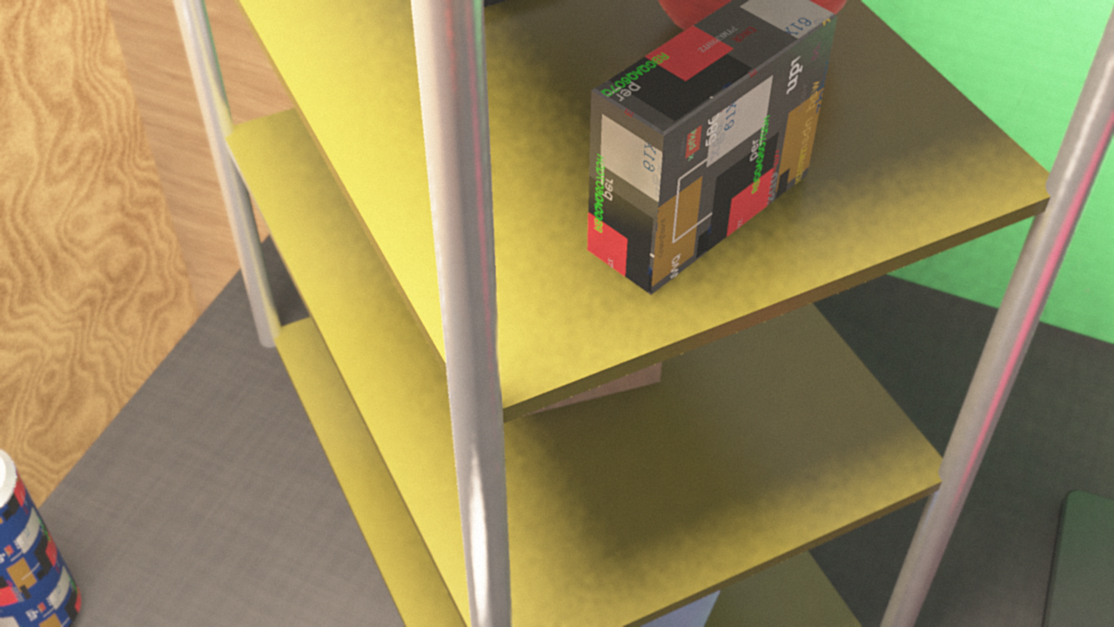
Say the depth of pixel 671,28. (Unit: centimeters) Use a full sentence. Seen from the camera, pixel 671,28 lies at a depth of 54.1 centimeters.
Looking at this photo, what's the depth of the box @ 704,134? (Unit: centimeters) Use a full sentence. The box @ 704,134 has a depth from the camera of 40.8 centimeters.
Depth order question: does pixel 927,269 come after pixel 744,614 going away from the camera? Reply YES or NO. YES
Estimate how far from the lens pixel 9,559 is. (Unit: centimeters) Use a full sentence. From where the picture was taken, pixel 9,559 is about 68.9 centimeters away.
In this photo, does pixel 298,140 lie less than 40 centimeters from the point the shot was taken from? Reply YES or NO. NO
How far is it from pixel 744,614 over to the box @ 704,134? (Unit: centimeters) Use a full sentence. The distance of pixel 744,614 from the box @ 704,134 is about 42.5 centimeters.
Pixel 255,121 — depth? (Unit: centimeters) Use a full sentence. In this image, the depth of pixel 255,121 is roughly 77.6 centimeters.
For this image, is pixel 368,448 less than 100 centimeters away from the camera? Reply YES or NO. YES
